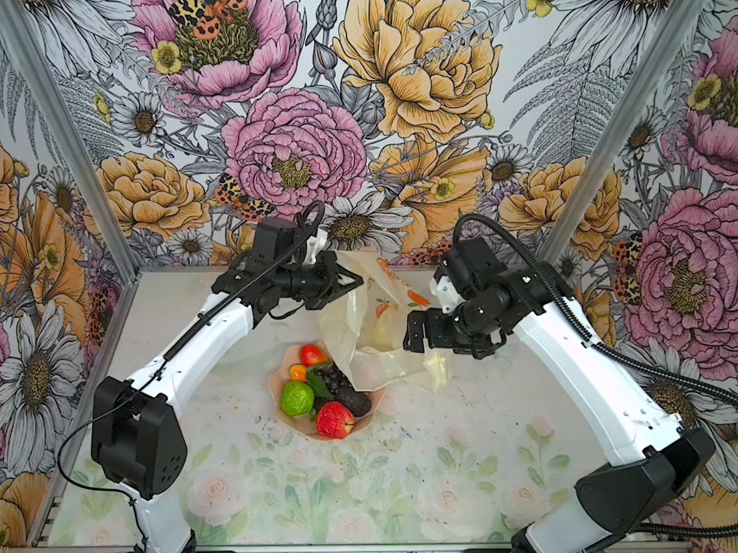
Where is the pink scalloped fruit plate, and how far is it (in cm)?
(280, 374), 96.7 cm
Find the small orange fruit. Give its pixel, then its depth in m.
(298, 373), 0.947 m
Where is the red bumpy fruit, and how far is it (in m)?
(333, 420), 0.835 m
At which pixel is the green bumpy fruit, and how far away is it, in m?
(298, 398), 0.879 m
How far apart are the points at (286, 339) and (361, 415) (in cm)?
29.6
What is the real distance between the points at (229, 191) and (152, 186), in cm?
19.3
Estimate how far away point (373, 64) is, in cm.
87.9
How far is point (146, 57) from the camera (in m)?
0.863
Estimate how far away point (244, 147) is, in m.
1.008
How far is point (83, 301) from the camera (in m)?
1.047
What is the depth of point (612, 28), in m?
0.827
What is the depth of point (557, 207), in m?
1.142
